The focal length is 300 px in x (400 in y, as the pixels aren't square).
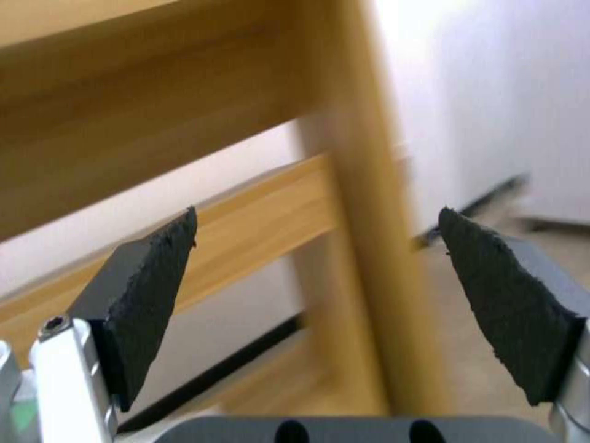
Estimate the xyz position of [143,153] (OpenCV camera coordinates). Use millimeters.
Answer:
(-300, -98, 588)

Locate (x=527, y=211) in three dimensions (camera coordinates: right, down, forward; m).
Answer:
(0.826, -0.022, 1.055)

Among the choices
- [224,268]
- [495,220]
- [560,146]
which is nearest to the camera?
[224,268]

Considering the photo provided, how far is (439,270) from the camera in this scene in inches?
45.62

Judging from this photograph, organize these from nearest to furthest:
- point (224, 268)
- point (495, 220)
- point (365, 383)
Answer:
point (224, 268)
point (365, 383)
point (495, 220)

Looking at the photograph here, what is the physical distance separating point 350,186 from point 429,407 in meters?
0.354

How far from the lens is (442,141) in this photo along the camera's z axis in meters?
1.467

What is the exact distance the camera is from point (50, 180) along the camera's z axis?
53.9cm

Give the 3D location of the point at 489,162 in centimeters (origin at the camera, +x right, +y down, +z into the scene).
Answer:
(104.1, -23.1, 158.9)

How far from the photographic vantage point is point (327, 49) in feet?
1.679

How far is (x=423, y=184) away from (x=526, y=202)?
44.2cm

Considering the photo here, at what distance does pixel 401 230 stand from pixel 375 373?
0.272 m

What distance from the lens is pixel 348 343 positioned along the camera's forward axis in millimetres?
546

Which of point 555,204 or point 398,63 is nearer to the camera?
point 555,204

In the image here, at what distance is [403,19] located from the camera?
135.0 centimetres

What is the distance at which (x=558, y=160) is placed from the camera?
92.5 centimetres

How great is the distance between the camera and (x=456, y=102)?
1.488 meters

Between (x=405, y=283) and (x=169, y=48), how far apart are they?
0.511 metres

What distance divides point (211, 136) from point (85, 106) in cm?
22.3

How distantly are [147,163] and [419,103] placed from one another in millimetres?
1240

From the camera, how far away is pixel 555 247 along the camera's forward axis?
3.231 feet

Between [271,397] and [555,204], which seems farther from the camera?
[555,204]
